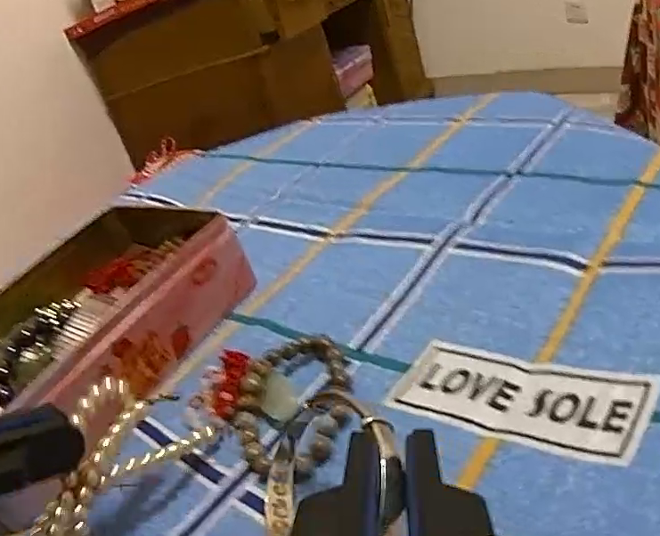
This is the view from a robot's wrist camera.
Of the cluttered cardboard cabinet @ x=259, y=58 and the surface at x=420, y=397, the more remote from the camera is the cluttered cardboard cabinet @ x=259, y=58.
Relative to the camera, the surface at x=336, y=496 sits at a depth of 93 mm.
The photo places the surface at x=566, y=299 at a depth of 208 mm.
The z-distance from the camera to the surface at x=46, y=148 is 1289 mm.
Subtracting the depth of the surface at x=561, y=296 from that of the surface at x=215, y=24 gives 967 mm.
Between the cluttered cardboard cabinet @ x=259, y=58 and the surface at x=46, y=148, the distance is 615 mm.
Measured point to point, the surface at x=566, y=299 and the surface at x=420, y=397 are 73 mm apart.
Looking through the camera, the surface at x=459, y=76 is about 2187 mm away.
